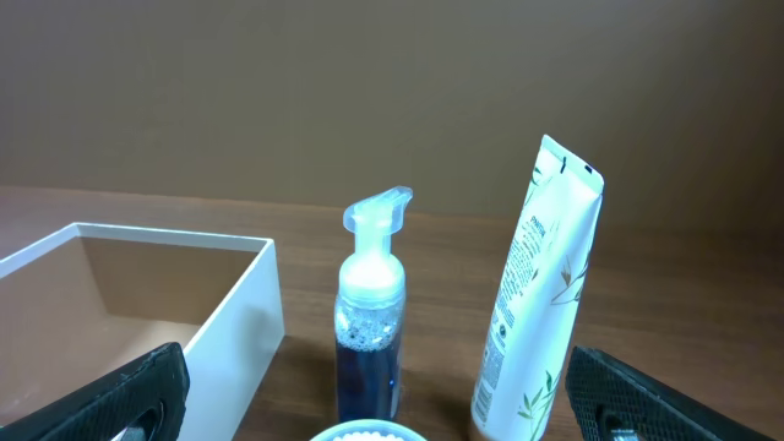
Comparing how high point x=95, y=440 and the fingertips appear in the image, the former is lower.
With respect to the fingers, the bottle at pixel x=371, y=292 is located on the left.
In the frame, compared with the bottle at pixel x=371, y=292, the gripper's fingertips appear lower.
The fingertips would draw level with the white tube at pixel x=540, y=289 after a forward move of 0.108 m.
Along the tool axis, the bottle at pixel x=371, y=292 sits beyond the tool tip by 0.129 m.
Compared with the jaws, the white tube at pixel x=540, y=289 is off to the right.
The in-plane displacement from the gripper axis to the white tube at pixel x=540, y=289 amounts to 0.082 m right and 0.052 m down.
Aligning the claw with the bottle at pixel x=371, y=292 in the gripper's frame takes 0.011 m left and 0.069 m down.
